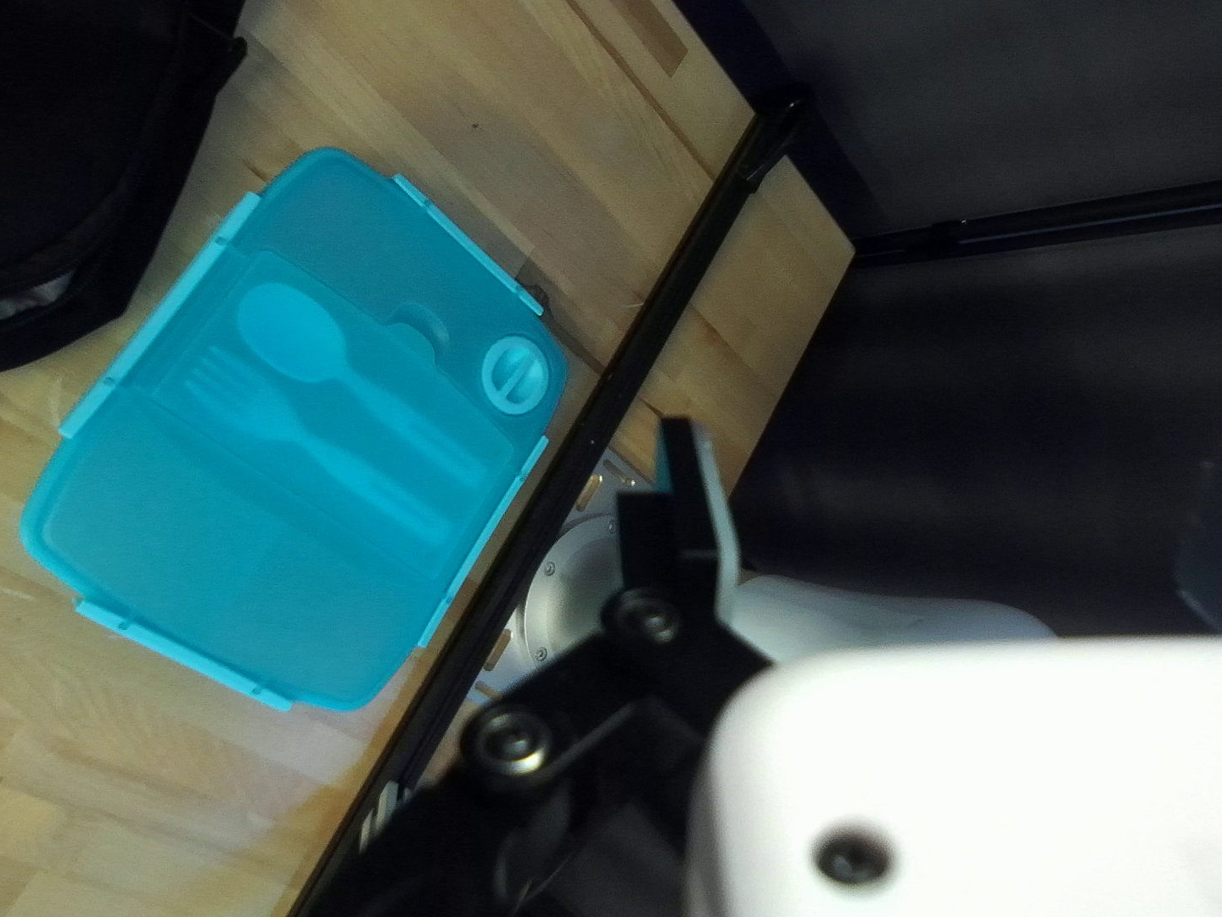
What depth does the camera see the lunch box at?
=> 40.4 centimetres
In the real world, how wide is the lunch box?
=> 24.2 centimetres
